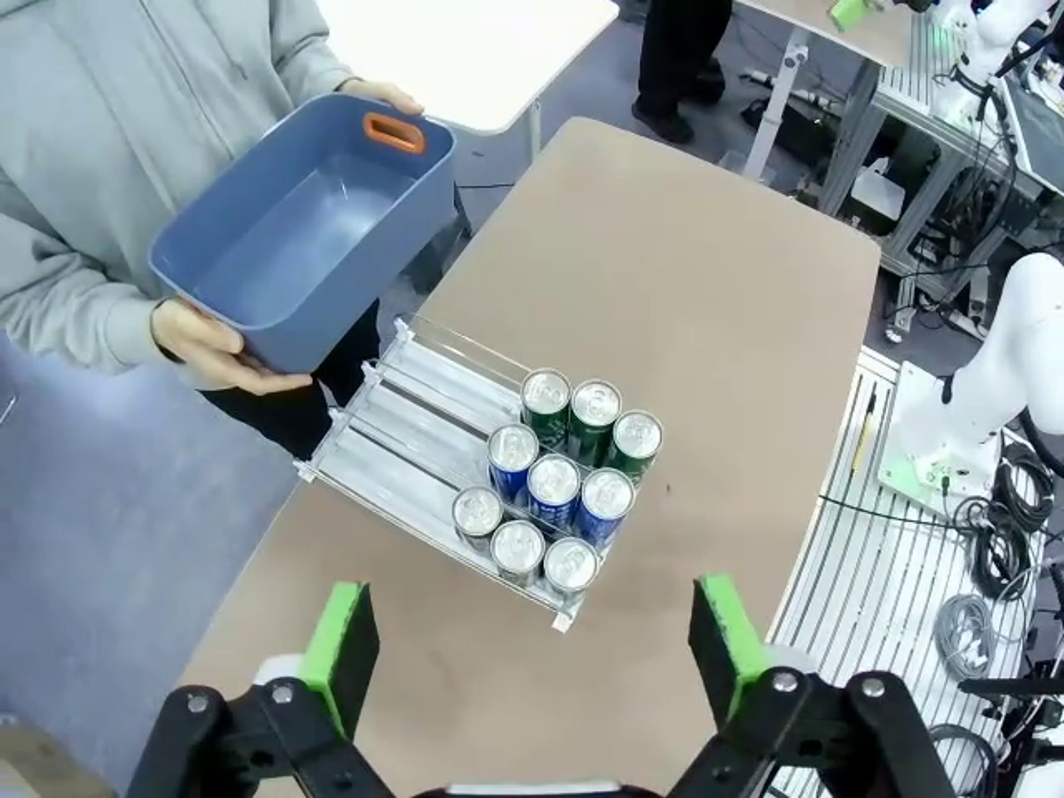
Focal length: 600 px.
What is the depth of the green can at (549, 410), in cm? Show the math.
Actual span ≈ 4.6 cm
Opposite edges: (522, 410), (567, 410)
Apparent span = 567 - 522 = 45 px
Distance = focal length · actual span / apparent span = 600 · 4.6 / 45 = 61.3 cm
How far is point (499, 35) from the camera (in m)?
1.126
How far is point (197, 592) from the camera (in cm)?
148.9
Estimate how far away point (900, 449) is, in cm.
86.4
